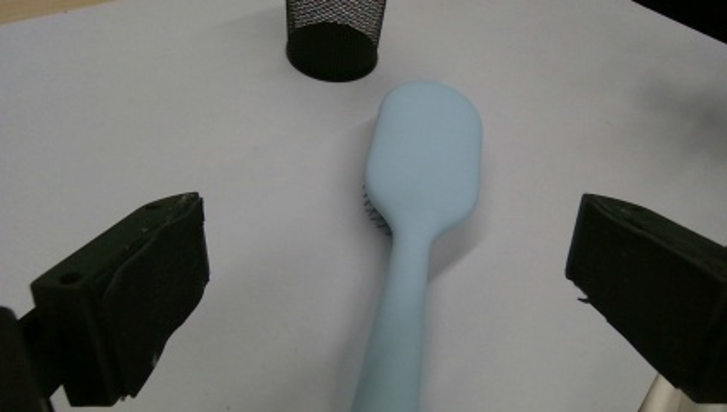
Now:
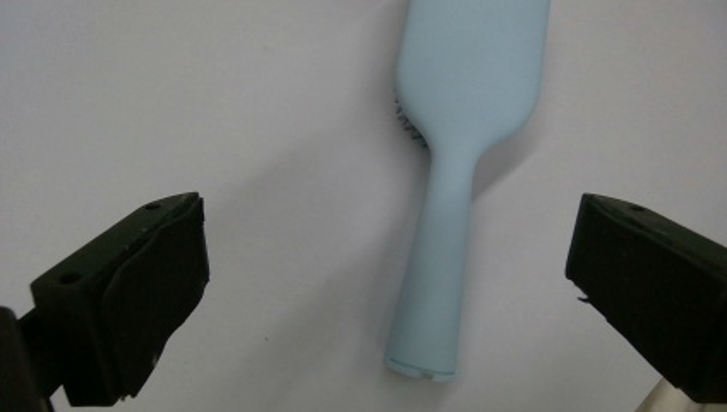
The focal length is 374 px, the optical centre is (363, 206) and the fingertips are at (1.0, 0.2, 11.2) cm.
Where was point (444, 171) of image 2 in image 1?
[404, 249]
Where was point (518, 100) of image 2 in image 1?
[463, 195]
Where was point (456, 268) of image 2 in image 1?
[416, 332]
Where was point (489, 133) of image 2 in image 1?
[441, 219]
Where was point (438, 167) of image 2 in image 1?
[398, 246]
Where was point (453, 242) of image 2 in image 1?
[412, 309]
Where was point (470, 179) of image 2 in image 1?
[426, 258]
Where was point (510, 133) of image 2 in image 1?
[457, 220]
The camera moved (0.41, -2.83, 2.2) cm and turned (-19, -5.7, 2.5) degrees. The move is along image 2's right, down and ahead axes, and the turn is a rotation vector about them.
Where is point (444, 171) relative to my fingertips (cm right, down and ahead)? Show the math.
In image 1: (404, 249)
Lens distortion: small
With the camera's turn undone = (404, 249) rotated by (19, 5.7, -2.5) degrees = (443, 120)
Shift in y = 120 - 171 = -51 px
Pixels from centre = 120 - 206 = -86 px
Depth = (focal length * move down - pixels from centre * move ahead) / shift = (374 * (-2.83) - (-86) * 2.2) / (-51) = (-1058.42 - (-189.2)) / (-51) = -869.22 / (-51) = 17.0 cm
Right of the camera = (x - centre x) * depth / focal length = (444 - 363) * 17.0 / 374 = 3.7 cm
Down from the camera = (y - centre y) * depth / focal length = (171 - 206) * 17.0 / 374 = -1.6 cm
Offset = (right, down, depth) - fingertips = (3.7, -1.6, 17.0) - (1.0, 0.2, 11.2) = (2.7, -1.8, 5.8) cm
Would the fingertips close on that exact spot? no
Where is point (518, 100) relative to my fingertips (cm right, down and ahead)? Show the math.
In image 1: (463, 195)
Lens distortion: small
With the camera's turn undone = (463, 195) rotated by (19, 5.7, -2.5) degrees = (510, 56)
Shift in y = 56 - 100 = -44 px
Pixels from centre = 56 - 206 = -150 px
Depth = (focal length * move down - pixels from centre * move ahead) / shift = (374 * (-2.83) - (-150) * 2.2) / (-44) = (-1058.42 - (-330)) / (-44) = -728.42 / (-44) = 16.6 cm
Right of the camera = (x - centre x) * depth / focal length = (518 - 363) * 16.6 / 374 = 6.9 cm
Down from the camera = (y - centre y) * depth / focal length = (100 - 206) * 16.6 / 374 = -4.7 cm
Offset = (right, down, depth) - fingertips = (6.9, -4.7, 16.6) - (1.0, 0.2, 11.2) = (5.9, -4.9, 5.4) cm
Would the fingertips close on that exact spot? no
